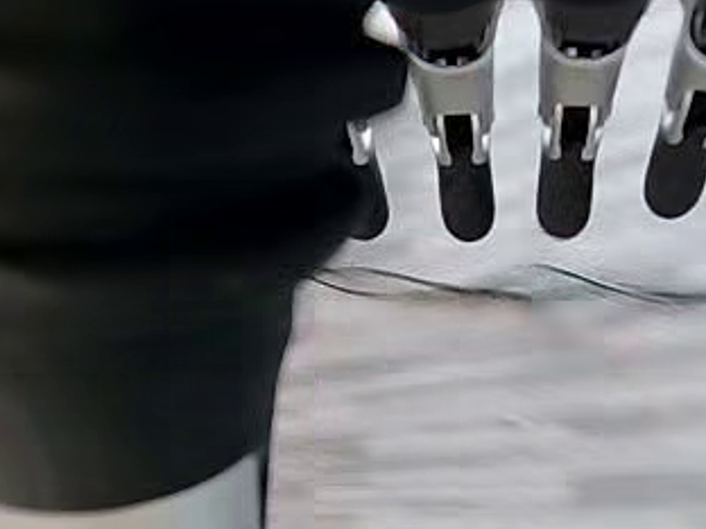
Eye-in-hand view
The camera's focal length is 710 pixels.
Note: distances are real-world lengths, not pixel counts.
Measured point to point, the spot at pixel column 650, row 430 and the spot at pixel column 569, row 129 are 22.0in apart.
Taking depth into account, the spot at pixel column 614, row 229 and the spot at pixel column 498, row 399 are 8.6in apart.
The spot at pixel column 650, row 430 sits 24.8in from the camera.
